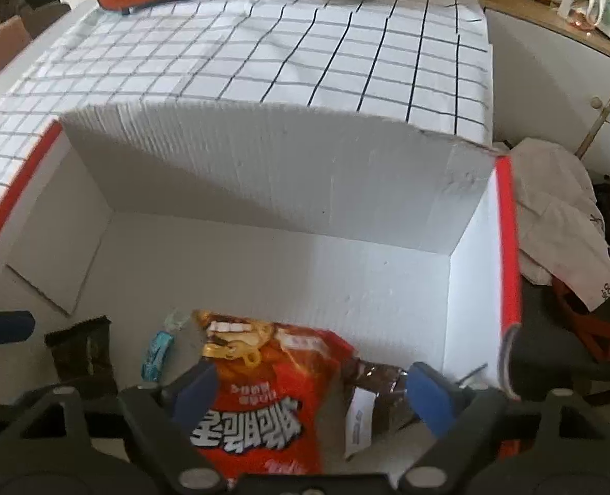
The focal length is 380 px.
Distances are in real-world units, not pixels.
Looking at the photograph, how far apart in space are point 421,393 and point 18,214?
237mm

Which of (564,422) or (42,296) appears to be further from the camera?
(42,296)

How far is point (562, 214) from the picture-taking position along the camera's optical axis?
0.567 m

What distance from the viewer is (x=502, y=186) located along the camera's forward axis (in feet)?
0.544

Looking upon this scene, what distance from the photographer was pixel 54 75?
0.442 meters

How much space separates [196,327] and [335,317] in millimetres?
92

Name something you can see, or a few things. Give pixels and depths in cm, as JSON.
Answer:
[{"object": "dark brown packet", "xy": [376, 391], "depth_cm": 18.2}, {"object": "red snack bag", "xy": [265, 391], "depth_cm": 19.2}]

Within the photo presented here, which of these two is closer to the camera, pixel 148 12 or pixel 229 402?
pixel 229 402

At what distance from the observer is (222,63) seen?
405mm

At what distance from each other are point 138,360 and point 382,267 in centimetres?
17.8

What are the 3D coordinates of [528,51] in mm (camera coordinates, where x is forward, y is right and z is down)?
(505, 368, -338)

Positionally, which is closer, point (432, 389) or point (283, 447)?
point (432, 389)

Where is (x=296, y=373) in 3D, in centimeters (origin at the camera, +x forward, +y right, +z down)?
(19.5, -0.4, 6.6)

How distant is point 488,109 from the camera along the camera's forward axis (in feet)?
1.176

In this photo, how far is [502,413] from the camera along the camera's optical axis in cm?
7.5

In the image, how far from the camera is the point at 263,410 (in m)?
0.188

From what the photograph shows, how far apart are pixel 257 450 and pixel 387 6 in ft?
1.854

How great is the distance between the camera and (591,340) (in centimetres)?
49.9
